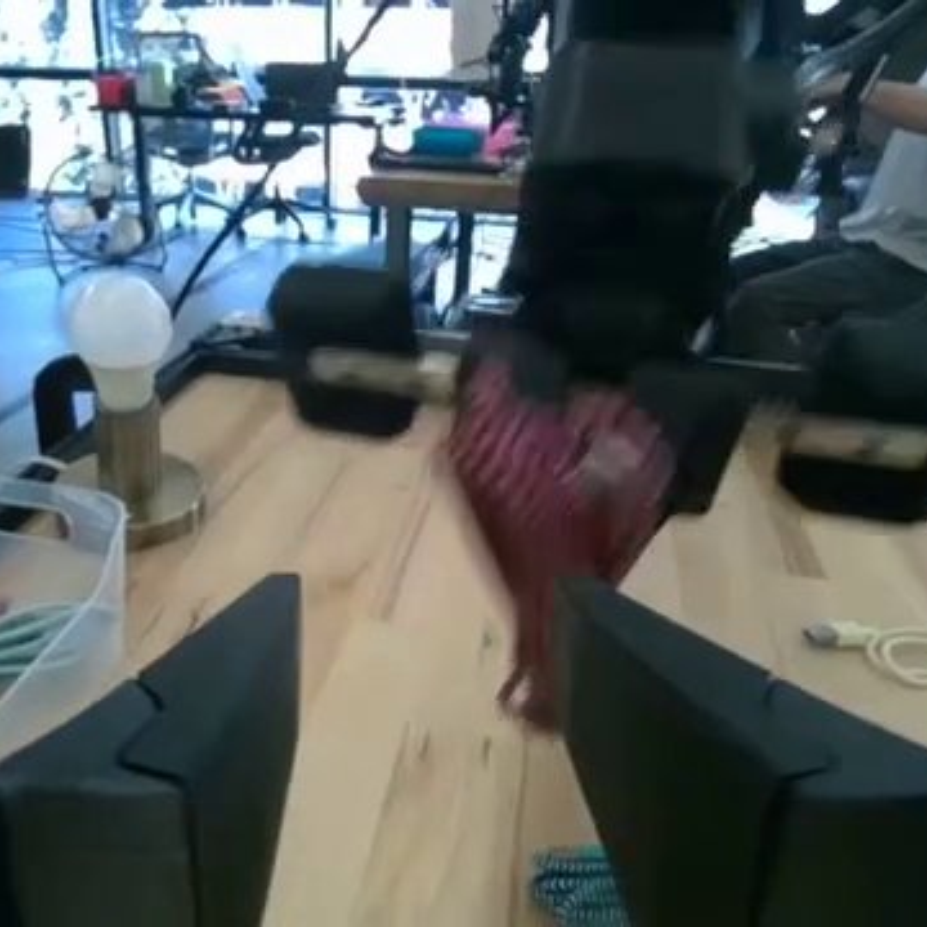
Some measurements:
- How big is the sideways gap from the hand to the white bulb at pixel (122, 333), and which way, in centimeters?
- Roughly 14.2 cm left for the white bulb at pixel (122, 333).
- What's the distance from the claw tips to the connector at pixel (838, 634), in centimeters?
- That's about 41.5 cm.
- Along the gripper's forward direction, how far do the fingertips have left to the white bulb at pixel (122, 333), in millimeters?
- Close to 372 mm.
